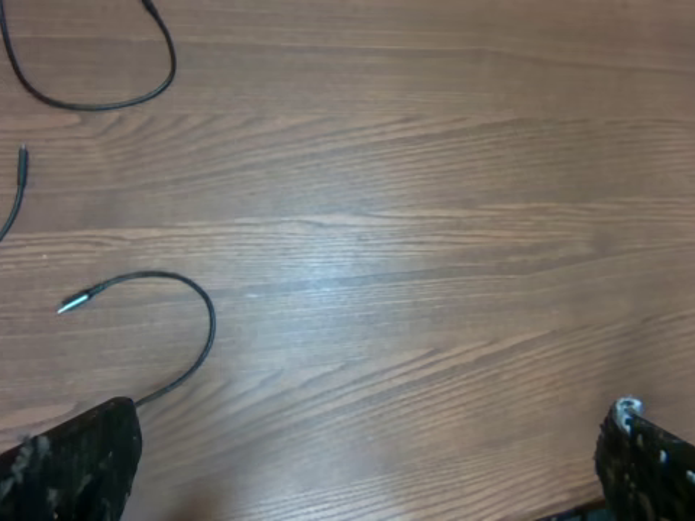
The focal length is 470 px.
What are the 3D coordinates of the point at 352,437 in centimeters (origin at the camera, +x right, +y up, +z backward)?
(0.6, -18.4, -48.8)

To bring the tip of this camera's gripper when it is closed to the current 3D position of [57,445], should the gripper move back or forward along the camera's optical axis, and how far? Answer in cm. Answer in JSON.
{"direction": "back", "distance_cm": 2.1}

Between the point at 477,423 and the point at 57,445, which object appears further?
the point at 477,423

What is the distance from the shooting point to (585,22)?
2.243 ft

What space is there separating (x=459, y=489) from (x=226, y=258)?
353mm

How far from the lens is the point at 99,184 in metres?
0.482

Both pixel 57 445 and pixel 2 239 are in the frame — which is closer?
pixel 57 445

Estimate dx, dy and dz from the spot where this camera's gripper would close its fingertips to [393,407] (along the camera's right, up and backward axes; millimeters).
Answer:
(45, -124, -409)

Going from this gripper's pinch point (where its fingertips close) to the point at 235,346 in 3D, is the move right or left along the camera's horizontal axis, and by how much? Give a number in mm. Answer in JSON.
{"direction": "left", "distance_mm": 117}

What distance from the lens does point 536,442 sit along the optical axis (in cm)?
53.3

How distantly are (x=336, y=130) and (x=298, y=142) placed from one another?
4.8 cm

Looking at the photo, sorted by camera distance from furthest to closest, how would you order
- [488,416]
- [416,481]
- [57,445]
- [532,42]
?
1. [532,42]
2. [488,416]
3. [416,481]
4. [57,445]

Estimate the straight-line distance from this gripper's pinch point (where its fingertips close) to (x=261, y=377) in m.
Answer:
0.405

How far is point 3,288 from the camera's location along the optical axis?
1.460 feet

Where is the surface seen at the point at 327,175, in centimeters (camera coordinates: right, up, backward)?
(-2.2, 9.6, -53.9)

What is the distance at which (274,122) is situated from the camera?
1.765 feet

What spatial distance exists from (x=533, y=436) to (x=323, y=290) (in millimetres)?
298

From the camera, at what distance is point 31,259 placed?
1.493 ft

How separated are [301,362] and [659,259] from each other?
1.682ft

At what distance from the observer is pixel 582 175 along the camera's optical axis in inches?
24.63

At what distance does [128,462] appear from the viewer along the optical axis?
0.094 m

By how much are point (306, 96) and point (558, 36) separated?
395 millimetres

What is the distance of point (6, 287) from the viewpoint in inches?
17.55

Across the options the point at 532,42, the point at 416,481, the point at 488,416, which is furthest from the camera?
the point at 532,42

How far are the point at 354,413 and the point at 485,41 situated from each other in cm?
51.4

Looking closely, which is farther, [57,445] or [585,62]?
[585,62]

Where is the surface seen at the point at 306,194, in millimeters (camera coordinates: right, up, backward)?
(-45, 73, -529)
